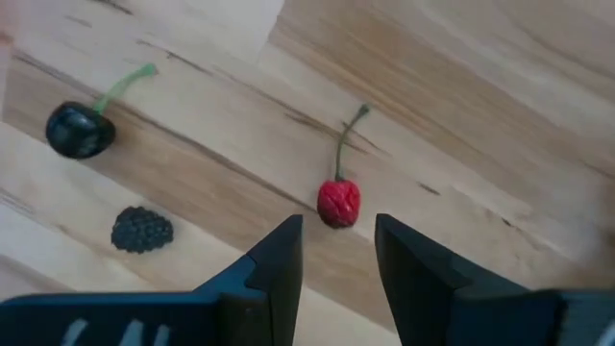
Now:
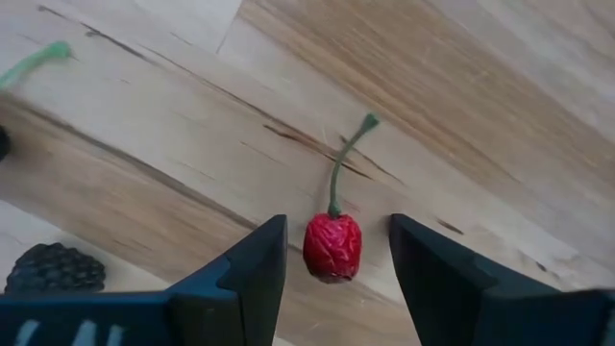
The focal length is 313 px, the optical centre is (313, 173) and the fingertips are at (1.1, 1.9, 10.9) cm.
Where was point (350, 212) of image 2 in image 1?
[351, 178]
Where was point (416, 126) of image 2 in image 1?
[399, 112]
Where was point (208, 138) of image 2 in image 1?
[246, 125]
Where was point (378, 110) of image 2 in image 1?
[370, 102]
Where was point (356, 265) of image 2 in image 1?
[356, 214]
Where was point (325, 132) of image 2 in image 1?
[330, 118]
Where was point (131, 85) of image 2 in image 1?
[195, 90]
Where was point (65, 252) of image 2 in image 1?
[147, 212]
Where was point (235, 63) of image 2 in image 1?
[268, 71]
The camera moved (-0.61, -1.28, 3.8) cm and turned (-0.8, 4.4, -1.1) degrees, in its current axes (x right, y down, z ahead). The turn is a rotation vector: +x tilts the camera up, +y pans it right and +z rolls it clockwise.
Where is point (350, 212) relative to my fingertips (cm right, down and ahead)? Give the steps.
Same point in image 1: (351, 178)
Lens distortion: small
Corrected for the turn = (351, 178) rotated by (0.8, -4.4, 1.1) degrees = (327, 174)
Disparity in y = 174 - 212 = -38 px
Pixels from centre = 174 - 173 = 1 px
Depth = (focal length × move down - pixels from centre × move ahead) / disparity = (313 × (-1.28) - 1 × 3.8) / (-38) = (-400.64 - 3.8) / (-38) = -404.44 / (-38) = 10.6 cm
Right of the camera = (x - centre x) × depth / focal length = (350 - 313) × 10.6 / 313 = 1.3 cm
Down from the camera = (y - centre y) × depth / focal length = (212 - 173) × 10.6 / 313 = 1.3 cm
From the fingertips = (right, down, depth) - fingertips = (1.3, 1.3, 10.6) - (1.1, 1.9, 10.9) = (0.2, -0.6, -0.3) cm
Between the fingers? yes
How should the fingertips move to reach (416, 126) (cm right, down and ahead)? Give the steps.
Same point in image 1: (399, 112)
Lens distortion: small
Corrected for the turn = (399, 112) rotated by (0.8, -4.4, 1.1) degrees = (375, 110)
Disparity in x = 375 - 416 = -41 px
Pixels from centre = 375 - 313 = 62 px
Depth = (focal length × move right - pixels from centre × move ahead) / disparity = (313 × (-0.61) - 62 × 3.8) / (-41) = (-190.93 - 235.6) / (-41) = -426.53 / (-41) = 10.4 cm
Right of the camera = (x - centre x) × depth / focal length = (416 - 313) × 10.4 / 313 = 3.4 cm
Down from the camera = (y - centre y) × depth / focal length = (126 - 173) × 10.4 / 313 = -1.6 cm
From the fingertips = (right, down, depth) - fingertips = (3.4, -1.6, 10.4) - (1.1, 1.9, 10.9) = (2.3, -3.5, -0.5) cm
Between the fingers? no
